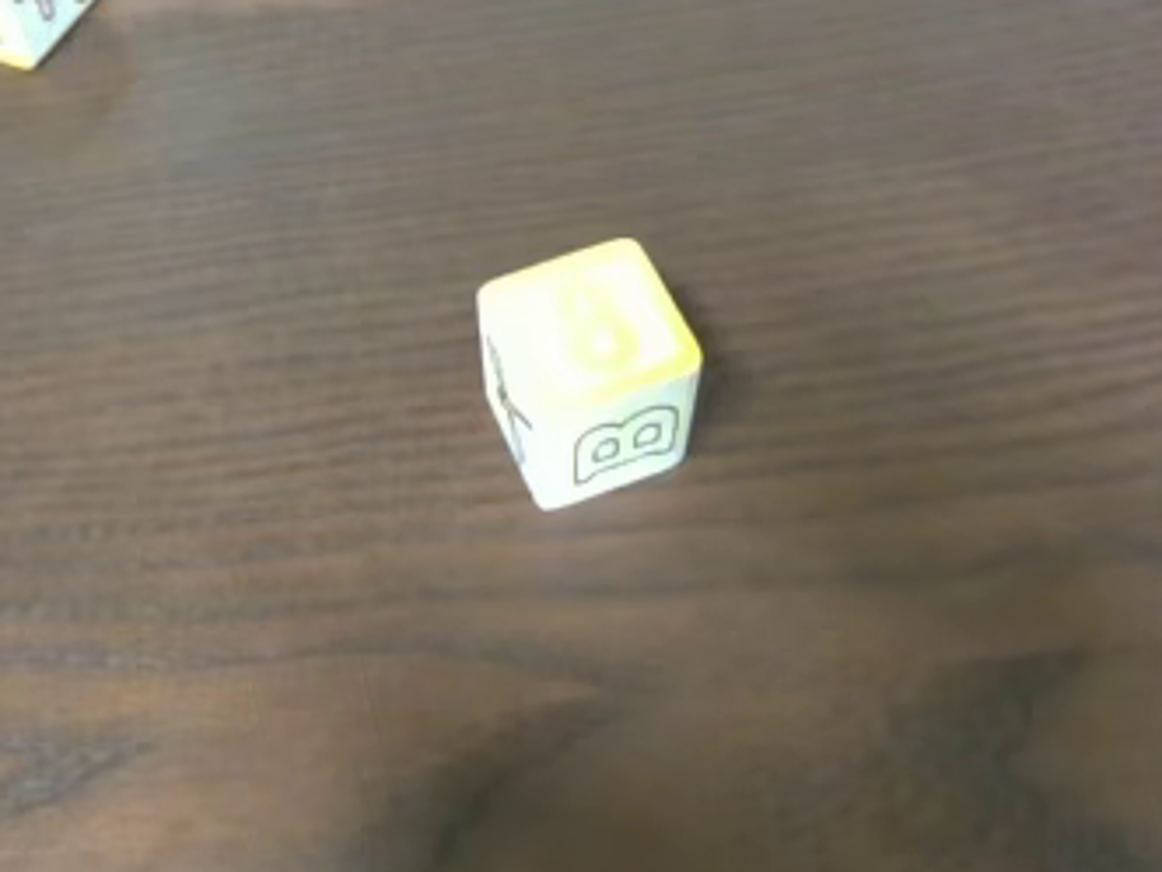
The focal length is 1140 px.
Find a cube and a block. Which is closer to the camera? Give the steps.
Cube: at (1, 12), depth ~ 25.8 cm
Block: at (593, 358), depth ~ 18.5 cm
Comparison: 18.5 < 25.8
Closer: block
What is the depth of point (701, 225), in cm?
23.4
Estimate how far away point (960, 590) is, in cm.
19.5
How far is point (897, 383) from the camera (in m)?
0.21
